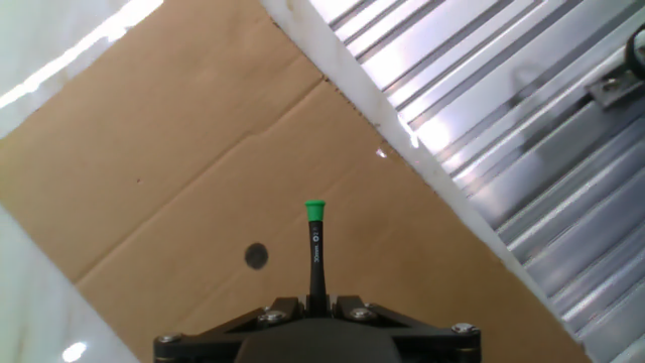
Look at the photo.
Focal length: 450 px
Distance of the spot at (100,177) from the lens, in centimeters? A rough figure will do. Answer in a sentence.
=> The camera sees the spot at (100,177) at a depth of 40cm.
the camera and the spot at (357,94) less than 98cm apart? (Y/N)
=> Y
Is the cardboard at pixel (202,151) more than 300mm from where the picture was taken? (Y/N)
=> Y
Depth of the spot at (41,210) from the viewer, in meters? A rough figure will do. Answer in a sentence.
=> Along the camera's viewing axis, the spot at (41,210) is 0.40m out.
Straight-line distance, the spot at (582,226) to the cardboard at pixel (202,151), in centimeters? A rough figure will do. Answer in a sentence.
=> The distance of the spot at (582,226) from the cardboard at pixel (202,151) is about 35cm.
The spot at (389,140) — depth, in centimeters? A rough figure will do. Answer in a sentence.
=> Measured from the camera, the spot at (389,140) is 42cm away.
